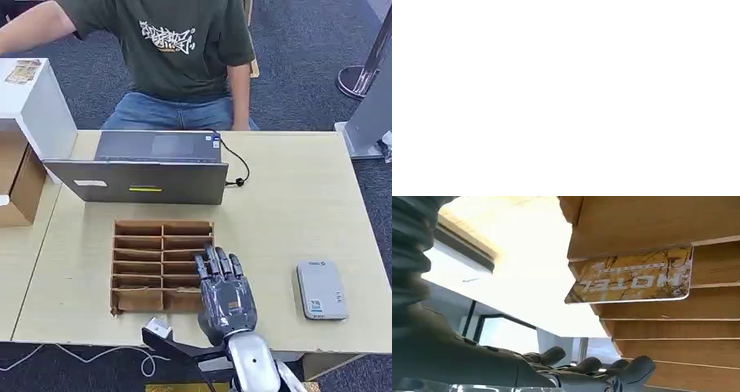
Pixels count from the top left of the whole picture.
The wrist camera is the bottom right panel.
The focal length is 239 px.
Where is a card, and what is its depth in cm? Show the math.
Location: (634, 277)
Edge pixels: (576, 277), (690, 272)
Apparent size = sqrt((690 - 576)**2 + (277 - 272)**2) = 114 px
Real size ~ 5.2 cm
Distance from the camera = focal length * real size / apparent size = 239 * 5.2 / 114 = 10.9 cm
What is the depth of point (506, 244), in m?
0.28
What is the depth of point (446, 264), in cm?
28.0
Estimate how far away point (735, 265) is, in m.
0.11
